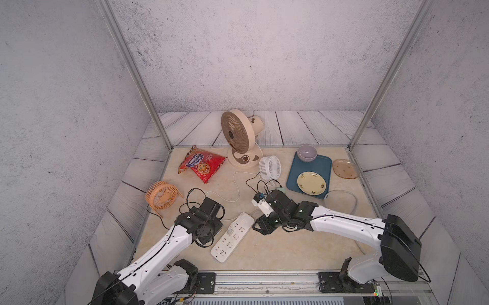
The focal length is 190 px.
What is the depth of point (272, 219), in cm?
69.0
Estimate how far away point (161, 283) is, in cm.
54.5
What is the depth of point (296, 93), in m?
1.004
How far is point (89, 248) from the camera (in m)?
0.646
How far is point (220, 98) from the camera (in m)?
1.026
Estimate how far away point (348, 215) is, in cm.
51.6
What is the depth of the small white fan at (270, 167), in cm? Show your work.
Endpoints: (259, 160), (280, 174)
True span ≈ 14.1 cm
Apparent span = √((280 − 259)² + (174 − 160)²) = 25 px
Depth = focal length × true span / apparent span = 190 × 14.1 / 25 = 107.2 cm
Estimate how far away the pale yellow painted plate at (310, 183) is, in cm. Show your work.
Endpoints: (296, 183), (325, 183)
True span ≈ 15.6 cm
Apparent span = 325 − 296 = 29 px
Depth = focal length × true span / apparent span = 190 × 15.6 / 29 = 102.2 cm
